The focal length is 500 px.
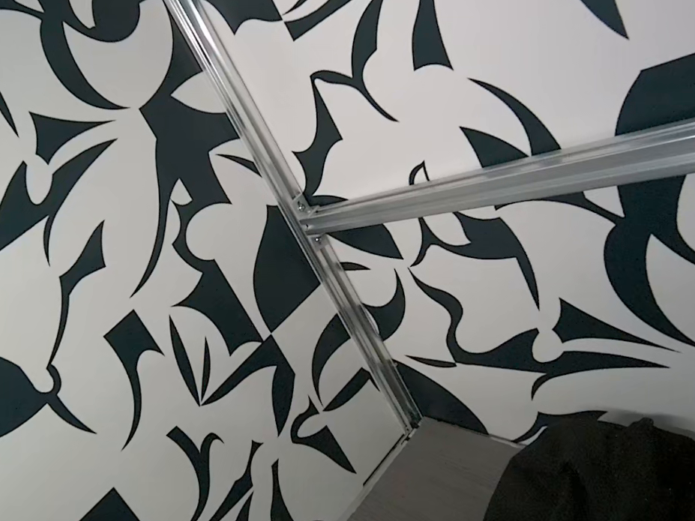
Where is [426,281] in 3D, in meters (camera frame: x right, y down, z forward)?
(0.103, 0.031, 0.781)

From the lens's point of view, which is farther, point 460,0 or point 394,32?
point 394,32

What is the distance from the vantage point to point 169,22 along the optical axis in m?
0.733

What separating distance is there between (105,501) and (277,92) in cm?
60.8

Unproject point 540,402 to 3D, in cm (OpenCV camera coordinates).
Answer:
(25.5, 18.8, 77.8)

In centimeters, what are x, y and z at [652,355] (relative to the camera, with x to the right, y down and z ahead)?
(31.4, 9.9, 62.9)

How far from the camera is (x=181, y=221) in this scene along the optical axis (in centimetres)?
73.1

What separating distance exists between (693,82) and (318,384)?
62.4 cm

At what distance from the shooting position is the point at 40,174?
1.979 feet

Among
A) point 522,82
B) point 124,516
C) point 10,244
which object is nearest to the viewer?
point 522,82

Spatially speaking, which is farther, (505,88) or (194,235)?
(194,235)

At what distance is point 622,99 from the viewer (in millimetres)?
496

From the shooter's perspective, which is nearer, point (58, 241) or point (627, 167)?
point (627, 167)

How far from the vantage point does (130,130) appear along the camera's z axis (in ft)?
2.252

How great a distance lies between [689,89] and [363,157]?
13.43 inches

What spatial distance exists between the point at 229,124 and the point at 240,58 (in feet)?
0.311

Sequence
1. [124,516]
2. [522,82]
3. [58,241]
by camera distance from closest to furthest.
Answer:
[522,82]
[58,241]
[124,516]

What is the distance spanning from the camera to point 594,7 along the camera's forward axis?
1.534ft

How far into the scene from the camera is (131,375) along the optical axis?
0.674 meters

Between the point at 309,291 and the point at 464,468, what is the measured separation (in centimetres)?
35.5

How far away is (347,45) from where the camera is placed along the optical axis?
62.2 centimetres

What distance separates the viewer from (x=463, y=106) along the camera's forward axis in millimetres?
581

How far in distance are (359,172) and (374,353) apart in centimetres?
35.5
